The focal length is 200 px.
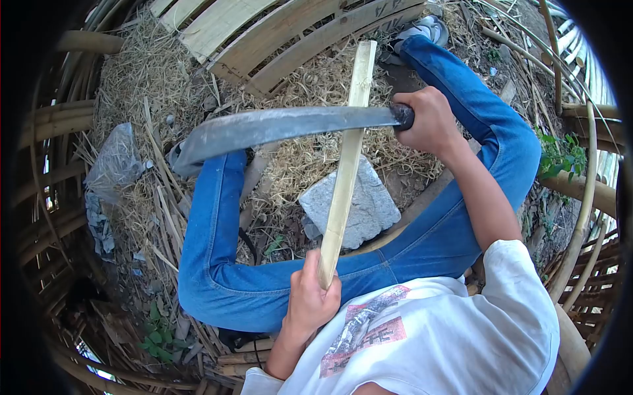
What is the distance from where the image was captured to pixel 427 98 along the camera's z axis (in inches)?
8.07

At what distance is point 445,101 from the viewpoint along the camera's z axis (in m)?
0.22

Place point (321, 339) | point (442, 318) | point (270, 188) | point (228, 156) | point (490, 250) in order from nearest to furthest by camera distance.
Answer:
point (442, 318)
point (490, 250)
point (321, 339)
point (228, 156)
point (270, 188)

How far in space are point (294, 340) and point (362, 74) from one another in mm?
399

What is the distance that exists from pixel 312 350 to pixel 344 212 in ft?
0.75

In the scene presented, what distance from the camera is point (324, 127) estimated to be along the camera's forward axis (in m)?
0.20

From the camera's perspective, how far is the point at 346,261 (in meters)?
0.42

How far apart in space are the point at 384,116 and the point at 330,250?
191mm

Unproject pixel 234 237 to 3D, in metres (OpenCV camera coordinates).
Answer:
(-0.195, 0.075, 0.418)

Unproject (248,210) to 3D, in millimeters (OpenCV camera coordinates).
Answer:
(-215, 18, 568)

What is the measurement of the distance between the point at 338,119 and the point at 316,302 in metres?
0.23

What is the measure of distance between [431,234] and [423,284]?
97 mm

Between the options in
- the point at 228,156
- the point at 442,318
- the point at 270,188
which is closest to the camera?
the point at 442,318

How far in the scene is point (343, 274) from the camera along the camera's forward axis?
0.38 metres

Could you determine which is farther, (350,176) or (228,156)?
(228,156)

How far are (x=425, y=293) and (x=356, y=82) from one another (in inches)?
14.40

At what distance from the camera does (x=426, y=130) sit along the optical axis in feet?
0.74

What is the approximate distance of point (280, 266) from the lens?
0.39 m

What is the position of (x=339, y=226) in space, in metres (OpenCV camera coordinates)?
(0.023, 0.029, 0.263)

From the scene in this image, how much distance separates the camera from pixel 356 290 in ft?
1.23

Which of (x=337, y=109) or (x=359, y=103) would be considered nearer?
(x=337, y=109)

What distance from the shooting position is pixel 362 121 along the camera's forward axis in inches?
8.44

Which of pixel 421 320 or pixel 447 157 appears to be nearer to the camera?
pixel 421 320
